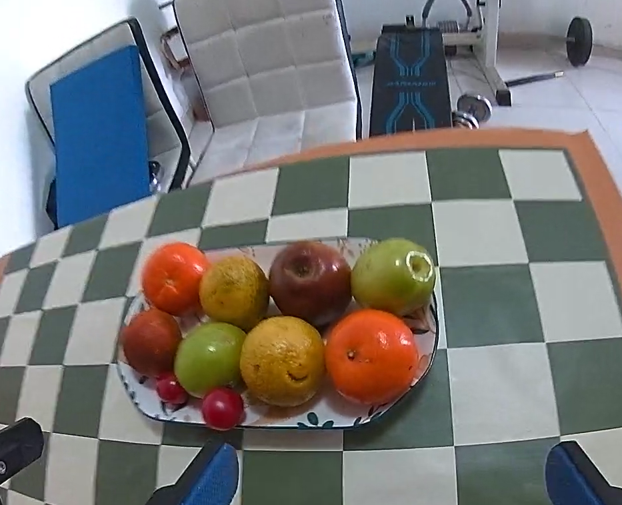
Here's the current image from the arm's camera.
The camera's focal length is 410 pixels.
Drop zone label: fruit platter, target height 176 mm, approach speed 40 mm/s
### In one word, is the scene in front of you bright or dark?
Bright

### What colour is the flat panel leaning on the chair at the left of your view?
Blue

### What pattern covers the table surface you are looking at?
A checkered pattern

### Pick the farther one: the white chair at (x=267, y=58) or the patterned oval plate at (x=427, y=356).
The white chair

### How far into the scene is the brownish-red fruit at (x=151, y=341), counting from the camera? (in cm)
About 29.9cm

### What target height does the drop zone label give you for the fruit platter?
The label gives a target height of 176 mm.

